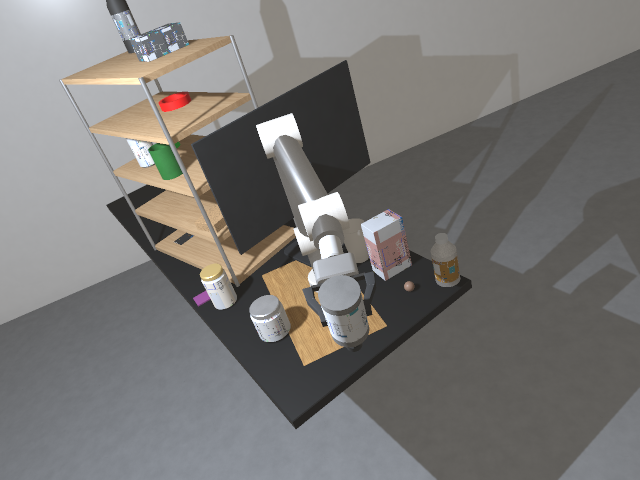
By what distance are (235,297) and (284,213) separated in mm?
284

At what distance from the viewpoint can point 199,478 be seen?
2.00 meters

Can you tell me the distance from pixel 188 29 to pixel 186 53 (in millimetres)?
1996

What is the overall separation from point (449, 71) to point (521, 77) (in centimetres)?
71.7

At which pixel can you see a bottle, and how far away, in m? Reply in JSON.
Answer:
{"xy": [445, 261], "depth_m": 1.200}

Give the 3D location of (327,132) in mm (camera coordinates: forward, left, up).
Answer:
(1451, -22, 319)

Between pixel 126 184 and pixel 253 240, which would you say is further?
pixel 126 184

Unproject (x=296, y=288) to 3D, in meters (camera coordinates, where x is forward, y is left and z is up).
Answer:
(1.407, 0.068, -0.140)

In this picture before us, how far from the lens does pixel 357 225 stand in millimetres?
1421

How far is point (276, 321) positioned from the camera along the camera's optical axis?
121.5 centimetres

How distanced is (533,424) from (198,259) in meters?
1.36

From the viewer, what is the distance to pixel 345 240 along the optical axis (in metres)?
1.38

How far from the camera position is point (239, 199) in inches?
51.41

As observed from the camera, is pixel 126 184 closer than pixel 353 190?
Yes

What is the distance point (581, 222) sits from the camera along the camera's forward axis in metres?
2.67

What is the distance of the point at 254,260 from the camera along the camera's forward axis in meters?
1.56

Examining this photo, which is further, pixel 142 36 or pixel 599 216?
pixel 599 216

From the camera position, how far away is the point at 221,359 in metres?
2.54
